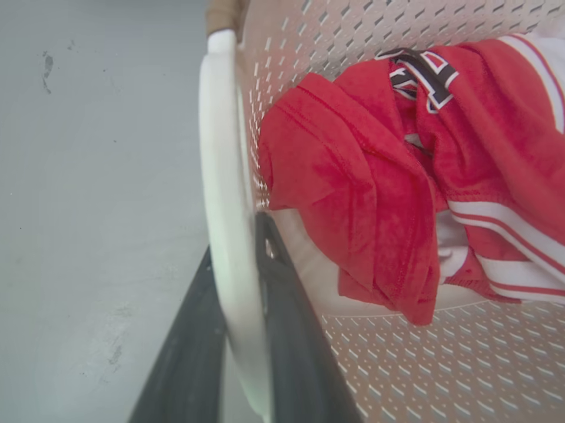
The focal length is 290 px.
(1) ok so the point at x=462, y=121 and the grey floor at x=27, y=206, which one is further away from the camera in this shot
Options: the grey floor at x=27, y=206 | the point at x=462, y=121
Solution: the grey floor at x=27, y=206
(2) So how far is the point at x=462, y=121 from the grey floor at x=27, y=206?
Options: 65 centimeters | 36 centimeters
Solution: 36 centimeters
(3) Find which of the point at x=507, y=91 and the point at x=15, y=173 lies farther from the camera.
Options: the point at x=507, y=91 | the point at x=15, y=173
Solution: the point at x=15, y=173
